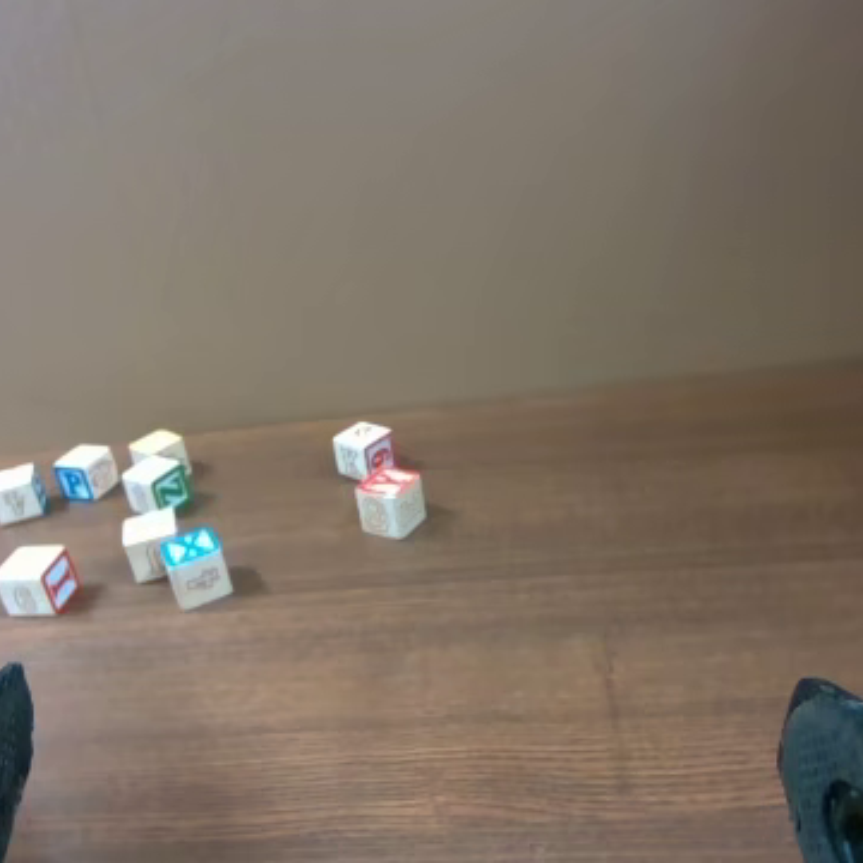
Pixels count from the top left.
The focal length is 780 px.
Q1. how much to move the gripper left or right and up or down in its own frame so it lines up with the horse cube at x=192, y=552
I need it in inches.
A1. The alignment correction needed for the horse cube at x=192, y=552 in the gripper's own frame is 4.7 in to the left and 6.6 in down.

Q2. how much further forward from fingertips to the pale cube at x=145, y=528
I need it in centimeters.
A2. 32.2 cm forward.

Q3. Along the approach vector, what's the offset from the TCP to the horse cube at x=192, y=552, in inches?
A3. Around 11.3 in forward.

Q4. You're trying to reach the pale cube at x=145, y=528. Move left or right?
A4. My answer: left.

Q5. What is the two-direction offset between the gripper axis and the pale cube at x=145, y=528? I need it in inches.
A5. The sideways and vertical offset from the gripper's axis to the pale cube at x=145, y=528 is 6.2 in to the left and 6.8 in down.

